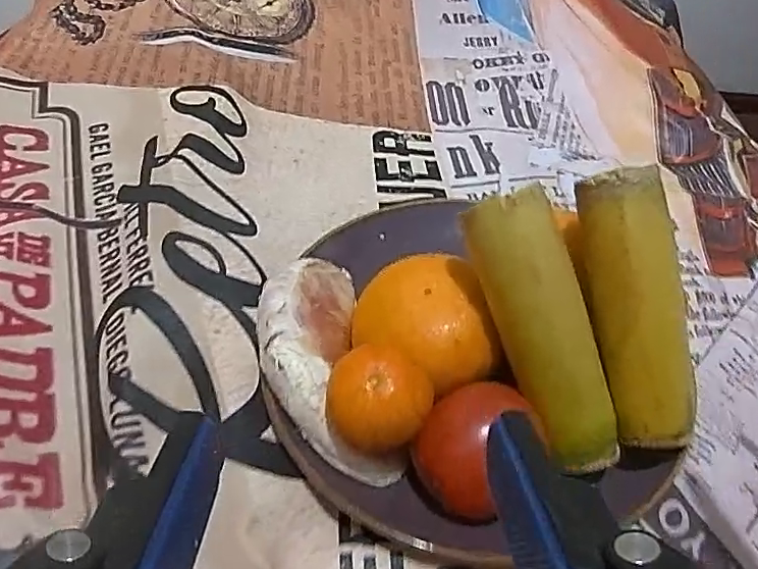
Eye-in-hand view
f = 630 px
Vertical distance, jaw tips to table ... 0.106 metres
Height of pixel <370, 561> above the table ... 0.000 metres
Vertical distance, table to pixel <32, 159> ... 0.017 metres
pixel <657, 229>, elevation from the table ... 0.095 metres
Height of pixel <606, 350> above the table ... 0.051 metres
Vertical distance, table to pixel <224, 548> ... 0.000 metres
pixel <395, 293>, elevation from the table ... 0.045 metres
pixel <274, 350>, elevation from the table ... 0.035 metres
